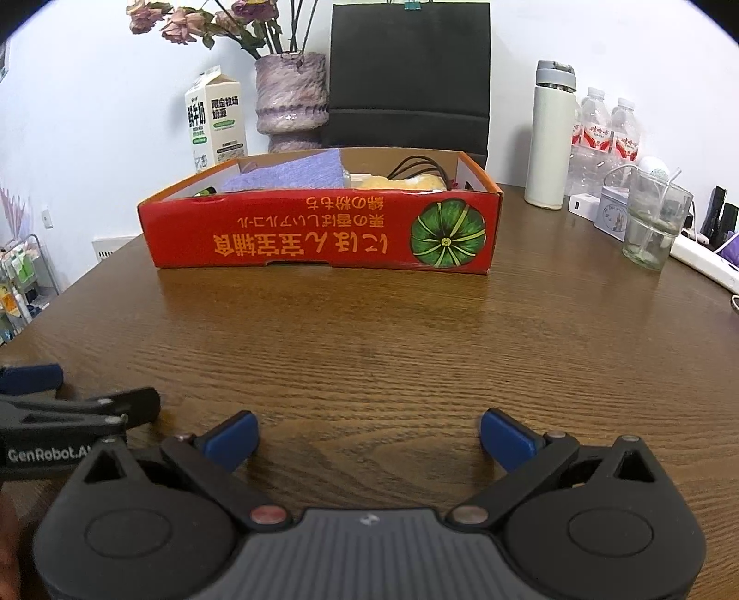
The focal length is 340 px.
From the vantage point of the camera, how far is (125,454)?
6.6cm

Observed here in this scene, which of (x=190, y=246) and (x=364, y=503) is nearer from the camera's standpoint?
(x=364, y=503)

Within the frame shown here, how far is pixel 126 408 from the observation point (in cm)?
12.6

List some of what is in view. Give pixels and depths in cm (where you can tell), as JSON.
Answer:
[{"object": "purple vase", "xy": [291, 99], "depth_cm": 45.0}, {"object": "power strip", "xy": [707, 263]}, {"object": "milk carton", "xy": [215, 123], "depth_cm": 42.4}, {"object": "white flask", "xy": [552, 134], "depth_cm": 37.4}, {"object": "black chair", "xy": [411, 79], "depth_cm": 41.0}, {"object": "purple cloth", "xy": [291, 173], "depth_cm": 35.3}]

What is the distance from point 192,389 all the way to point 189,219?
0.546ft

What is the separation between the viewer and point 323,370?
0.186m

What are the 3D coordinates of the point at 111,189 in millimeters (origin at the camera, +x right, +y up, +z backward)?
(-794, 443, -772)

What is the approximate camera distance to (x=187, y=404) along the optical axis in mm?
166

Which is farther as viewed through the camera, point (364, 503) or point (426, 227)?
point (426, 227)

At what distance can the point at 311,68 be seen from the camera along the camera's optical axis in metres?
0.433

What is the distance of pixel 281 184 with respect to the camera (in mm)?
349

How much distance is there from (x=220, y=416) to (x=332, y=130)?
0.488 m

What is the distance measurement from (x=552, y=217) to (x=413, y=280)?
0.290 m

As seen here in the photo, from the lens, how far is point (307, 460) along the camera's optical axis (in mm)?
142

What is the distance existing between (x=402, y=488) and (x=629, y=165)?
0.654m

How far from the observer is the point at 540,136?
1.272 ft

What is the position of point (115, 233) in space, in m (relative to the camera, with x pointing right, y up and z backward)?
(-0.829, 0.326, -0.870)

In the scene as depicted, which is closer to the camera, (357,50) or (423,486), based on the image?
(423,486)
